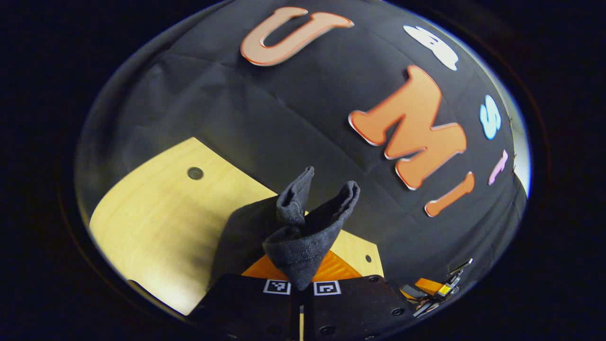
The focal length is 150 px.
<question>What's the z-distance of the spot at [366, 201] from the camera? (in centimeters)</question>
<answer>56.1 cm</answer>
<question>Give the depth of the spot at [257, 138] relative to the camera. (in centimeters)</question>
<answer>49.6 cm</answer>
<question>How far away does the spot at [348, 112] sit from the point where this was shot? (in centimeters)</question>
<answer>38.0 cm</answer>
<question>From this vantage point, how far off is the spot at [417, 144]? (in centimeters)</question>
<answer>36.9 cm</answer>
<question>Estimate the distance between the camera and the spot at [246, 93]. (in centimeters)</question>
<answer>40.8 cm</answer>
